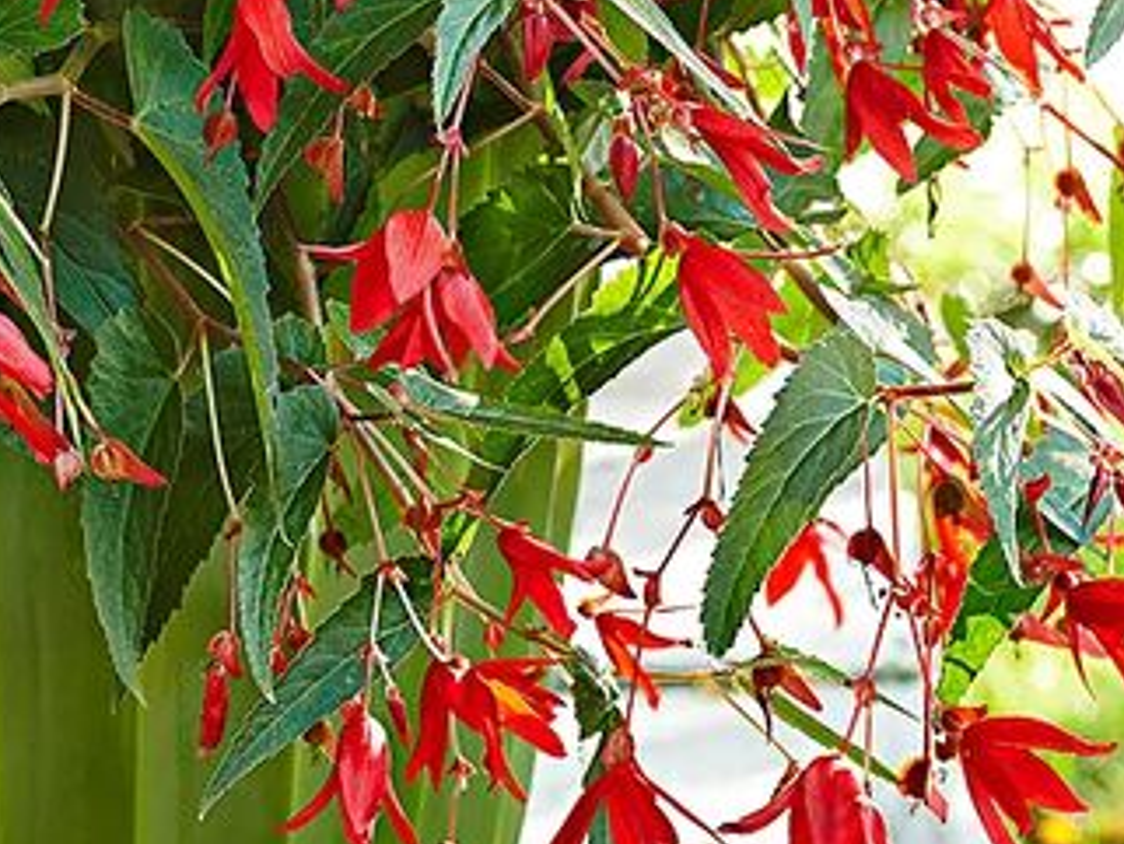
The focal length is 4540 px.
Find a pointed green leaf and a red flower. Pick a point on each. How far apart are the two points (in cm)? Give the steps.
Pointed green leaf: pixel (204, 190), depth: about 140.3 cm
Red flower: pixel (625, 831), depth: about 142.6 cm
Gap across the image: about 24.0 cm
Depth gap = 142.6 - 140.3 = 2.3 cm
Straight-line distance = sqrt(gap across the image^2 + depth gap^2) = sqrt(24.0^2 + 2.3^2) = 24.1 cm
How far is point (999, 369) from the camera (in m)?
1.40
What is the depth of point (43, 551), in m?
1.58
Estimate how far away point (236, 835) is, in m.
1.60
